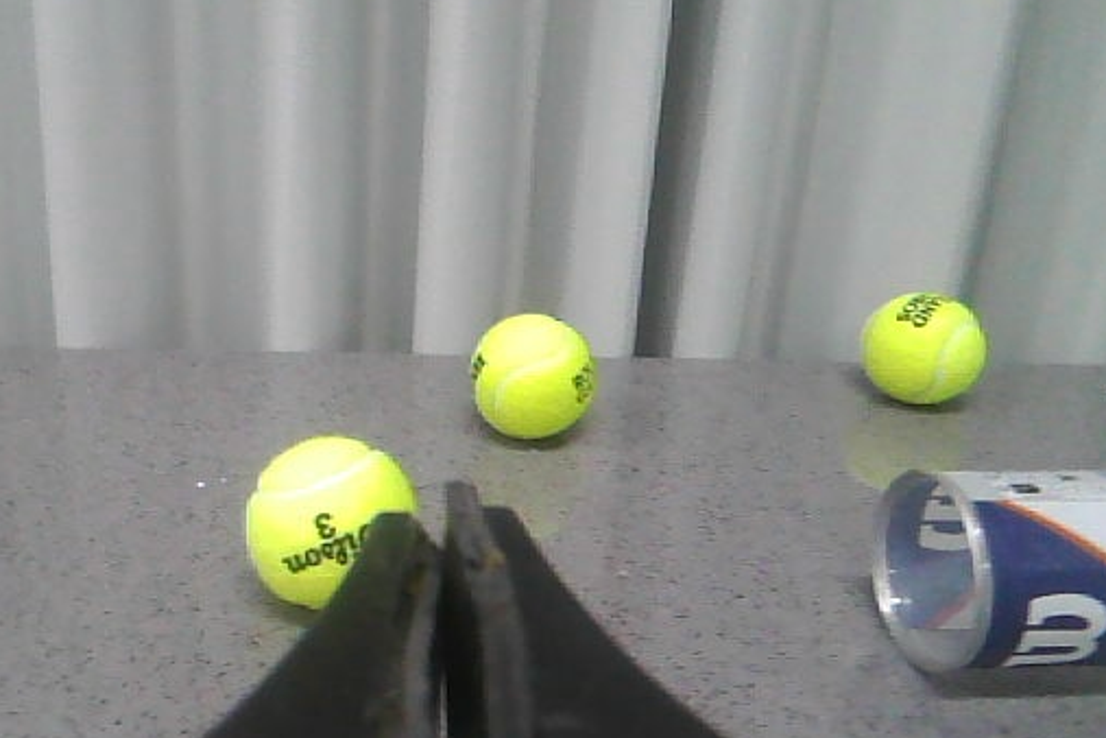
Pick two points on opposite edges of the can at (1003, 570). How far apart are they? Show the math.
Real span ≈ 7.0 cm
Edges: (1002, 473), (1005, 667)
Apparent span = √((1005 - 1002)² + (667 - 473)²) = 194 px
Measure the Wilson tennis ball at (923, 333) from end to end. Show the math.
Real span ≈ 6.4 cm
Edges: (923, 293), (923, 402)
Apparent span = 402 - 293 = 109 px
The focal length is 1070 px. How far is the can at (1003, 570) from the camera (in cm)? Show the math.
Distance = focal length × real span / apparent span = 1070 × 7.0 / 194 = 38.6 cm
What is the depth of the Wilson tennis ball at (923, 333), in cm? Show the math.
Distance = focal length × real span / apparent span = 1070 × 6.4 / 109 = 62.8 cm
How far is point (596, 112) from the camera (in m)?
0.67
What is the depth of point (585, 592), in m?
0.45
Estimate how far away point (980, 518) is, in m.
0.38
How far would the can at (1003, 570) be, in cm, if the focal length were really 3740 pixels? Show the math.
Distance = focal length × real span / apparent span = 3740 × 7.0 / 194 = 134.9 cm
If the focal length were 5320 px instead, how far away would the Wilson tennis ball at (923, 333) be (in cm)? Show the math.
Distance = focal length × real span / apparent span = 5320 × 6.4 / 109 = 312.4 cm
